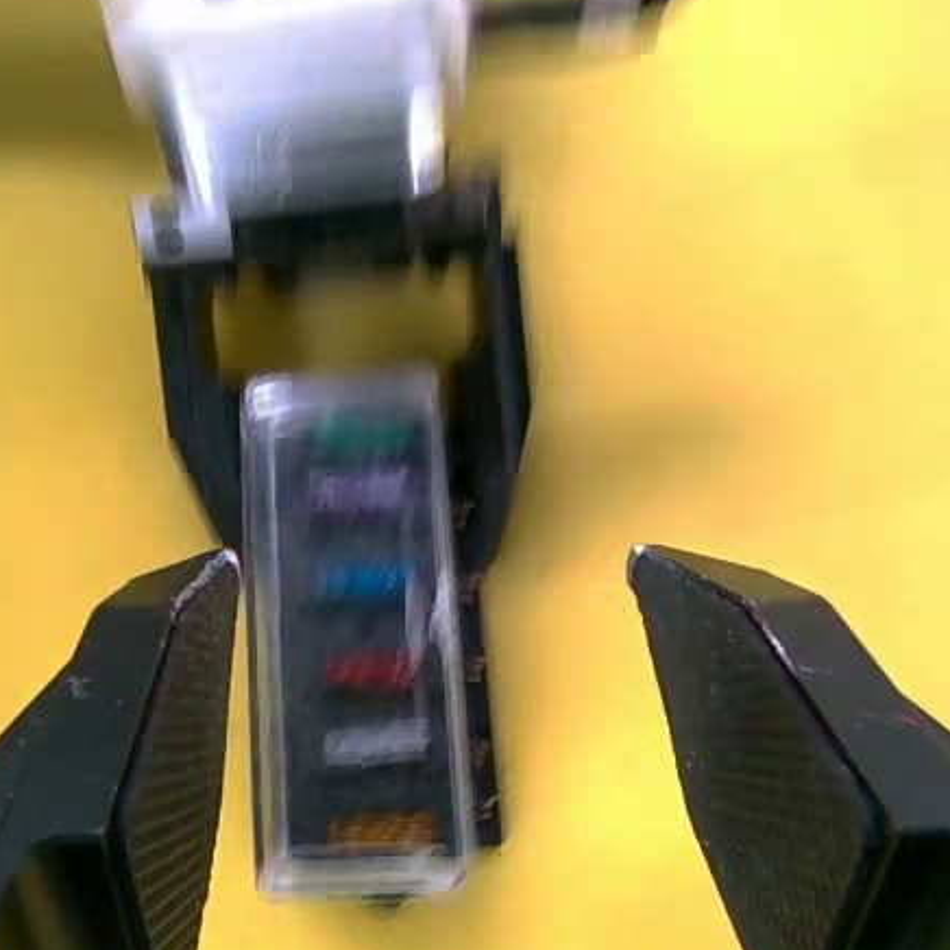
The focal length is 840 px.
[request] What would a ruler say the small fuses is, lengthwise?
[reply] 96 millimetres
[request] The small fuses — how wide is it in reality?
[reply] 39 millimetres
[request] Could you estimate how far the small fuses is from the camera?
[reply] 155 millimetres
